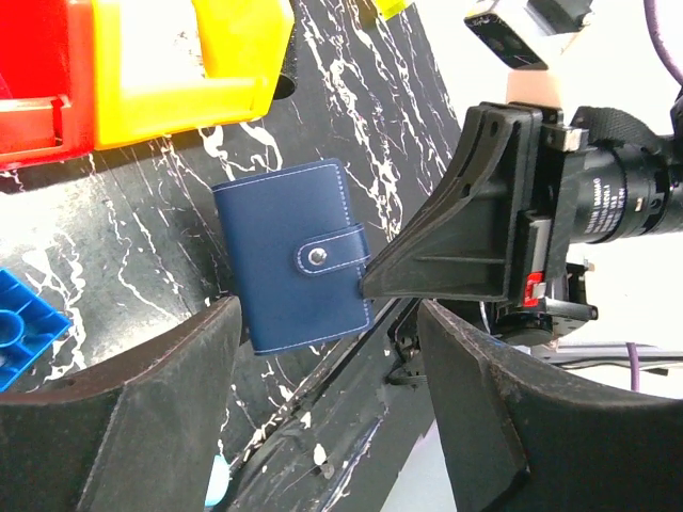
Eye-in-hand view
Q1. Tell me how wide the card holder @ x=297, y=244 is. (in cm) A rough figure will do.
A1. 8 centimetres

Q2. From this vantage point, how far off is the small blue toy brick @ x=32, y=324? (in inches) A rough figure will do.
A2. 6 inches

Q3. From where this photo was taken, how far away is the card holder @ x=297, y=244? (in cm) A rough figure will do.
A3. 24 centimetres

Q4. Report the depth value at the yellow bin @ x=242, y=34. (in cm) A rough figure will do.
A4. 26 centimetres

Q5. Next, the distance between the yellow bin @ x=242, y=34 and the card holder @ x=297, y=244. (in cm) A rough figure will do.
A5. 14 centimetres

